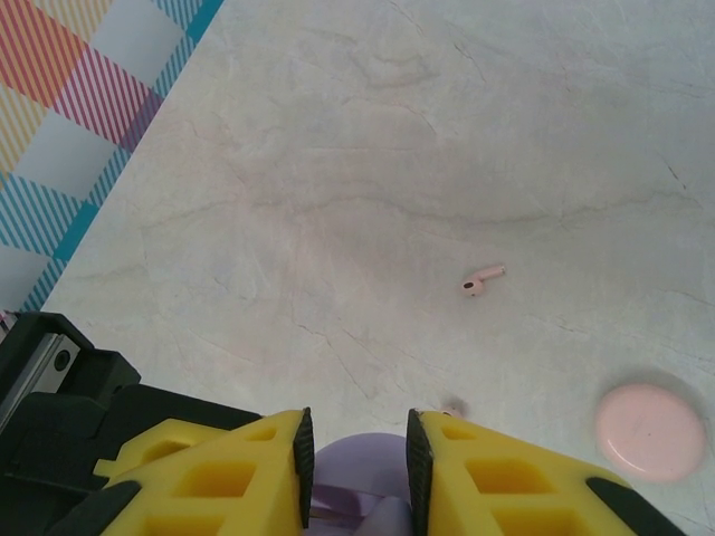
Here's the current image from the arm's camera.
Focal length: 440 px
**I want a half-size crop that includes the pink round disc. Which half do I discard, left or right?**
Left

**An instruction says 'move ___ from the pink round disc to reach the tiny pink earbud near (473, 285)' in the camera's view. Which word would make it wrong, left or right?**
Right

